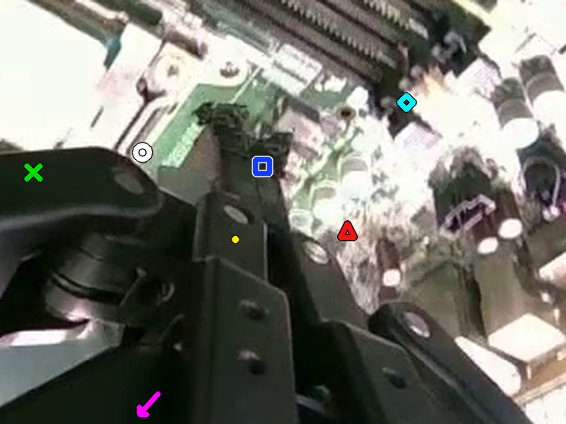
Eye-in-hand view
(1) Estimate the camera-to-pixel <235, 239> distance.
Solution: It's roughly 0.114 metres from the lens.
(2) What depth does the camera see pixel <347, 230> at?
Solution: 0.217 metres, roughly.
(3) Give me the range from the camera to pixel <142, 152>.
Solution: It's roughly 0.194 metres from the lens.
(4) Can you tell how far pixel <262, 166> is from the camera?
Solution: It's about 0.152 metres away.
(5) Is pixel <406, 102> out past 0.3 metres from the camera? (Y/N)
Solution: N
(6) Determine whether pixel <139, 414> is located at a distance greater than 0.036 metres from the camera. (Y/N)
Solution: Y
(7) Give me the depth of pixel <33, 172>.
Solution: Roughly 0.099 metres from the viewpoint.
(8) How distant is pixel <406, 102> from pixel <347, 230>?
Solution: Somewhere around 0.058 metres.
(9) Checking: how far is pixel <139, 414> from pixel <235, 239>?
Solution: It comes to 0.042 metres.
